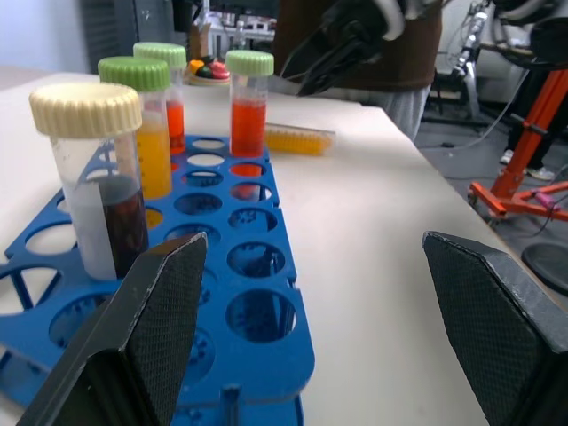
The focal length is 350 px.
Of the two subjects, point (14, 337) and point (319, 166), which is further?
point (319, 166)

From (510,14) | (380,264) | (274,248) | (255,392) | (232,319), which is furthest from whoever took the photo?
(510,14)

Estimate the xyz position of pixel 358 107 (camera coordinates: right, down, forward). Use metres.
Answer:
(0.152, -0.220, 0.720)

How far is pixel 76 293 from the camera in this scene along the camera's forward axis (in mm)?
139

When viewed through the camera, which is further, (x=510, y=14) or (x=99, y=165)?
(x=510, y=14)

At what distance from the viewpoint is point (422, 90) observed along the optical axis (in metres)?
0.801

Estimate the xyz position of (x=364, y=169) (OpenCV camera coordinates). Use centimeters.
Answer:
(9.3, -5.3, 40.6)

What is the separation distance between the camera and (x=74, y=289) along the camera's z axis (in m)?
0.141

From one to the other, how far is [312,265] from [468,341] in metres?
0.170

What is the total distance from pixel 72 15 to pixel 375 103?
2.951ft

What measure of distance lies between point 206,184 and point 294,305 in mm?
134

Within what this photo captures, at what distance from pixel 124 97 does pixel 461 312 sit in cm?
12.4

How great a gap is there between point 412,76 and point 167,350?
819mm

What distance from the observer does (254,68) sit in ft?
0.830

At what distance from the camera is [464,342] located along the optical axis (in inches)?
3.13

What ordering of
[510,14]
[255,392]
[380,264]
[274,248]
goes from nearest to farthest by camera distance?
1. [255,392]
2. [274,248]
3. [380,264]
4. [510,14]

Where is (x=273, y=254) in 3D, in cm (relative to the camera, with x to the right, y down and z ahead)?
(-0.5, 2.1, 18.4)

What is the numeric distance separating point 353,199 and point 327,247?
8.9cm

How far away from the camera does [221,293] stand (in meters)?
0.147

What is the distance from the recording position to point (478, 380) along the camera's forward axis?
7.4 cm

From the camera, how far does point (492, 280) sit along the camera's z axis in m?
0.069

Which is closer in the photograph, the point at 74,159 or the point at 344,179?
the point at 74,159

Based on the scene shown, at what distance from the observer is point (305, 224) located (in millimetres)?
291
